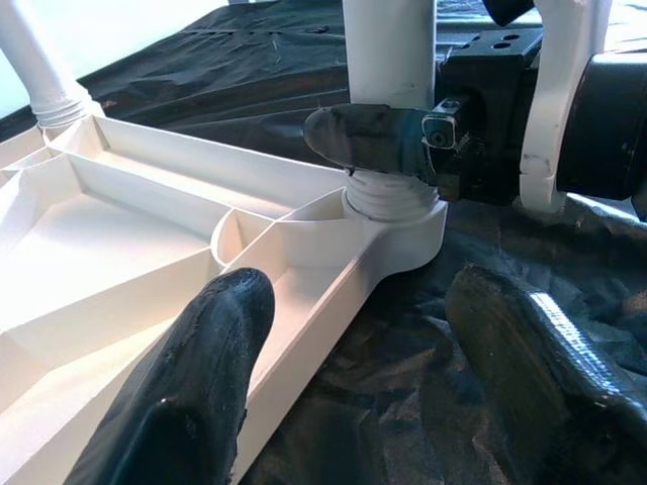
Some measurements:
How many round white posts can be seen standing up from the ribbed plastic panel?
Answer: Two round white posts can be seen.
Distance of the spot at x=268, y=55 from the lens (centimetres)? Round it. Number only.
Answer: 50
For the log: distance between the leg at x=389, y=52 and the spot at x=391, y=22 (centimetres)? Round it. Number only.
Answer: 1
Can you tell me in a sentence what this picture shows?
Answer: A white plastic piece of furniture, apparently an upturned table or stool, rests on a black sheet with round posts standing up from it, while dark robot gripper fingers reach in from the bottom and the right.
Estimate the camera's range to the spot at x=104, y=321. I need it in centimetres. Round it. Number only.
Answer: 19
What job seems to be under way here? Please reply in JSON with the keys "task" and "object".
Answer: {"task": "attaching or removing a leg", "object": "upturned white plastic table or stool"}
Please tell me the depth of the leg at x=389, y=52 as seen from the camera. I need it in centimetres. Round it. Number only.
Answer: 16
